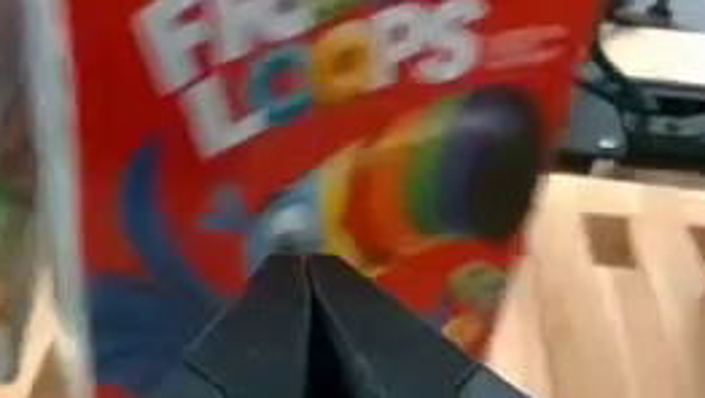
(1) Guess how far pixel (520, 356) is from the lens. Answer in centimetres. Format: JSON
Solution: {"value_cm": 20.4}
(2) Estimate the distance between the camera and pixel (566, 213). Answer in centimetres. Format: JSON
Solution: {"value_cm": 24.4}
(3) What depth does the camera see pixel (612, 87) at in centimetres? Format: JSON
Solution: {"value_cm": 58.0}
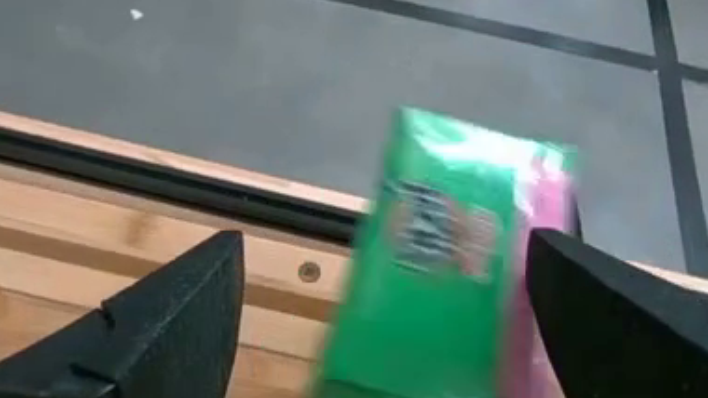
(4) Guess how far pixel (641, 13) is from the lens. Answer in centimetres. Format: JSON
Solution: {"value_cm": 201.9}
(5) Estimate the distance between the camera and pixel (643, 45). Answer in centimetres. Format: JSON
Solution: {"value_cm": 193.8}
(6) What depth does the camera see pixel (259, 337) at in centimetres? Format: JSON
Solution: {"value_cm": 22.9}
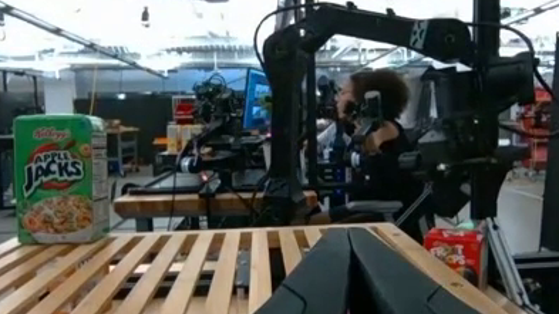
(7) Guess how far pixel (123, 76) is from the lens. Answer in centimetres. Format: JSON
Solution: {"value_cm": 546.9}
(8) Estimate the distance between the camera and pixel (88, 57). Answer in centimetres. Format: JSON
Solution: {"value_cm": 535.9}
(9) What depth does the camera see pixel (299, 186) at in centimetres? Format: JSON
Solution: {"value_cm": 76.9}
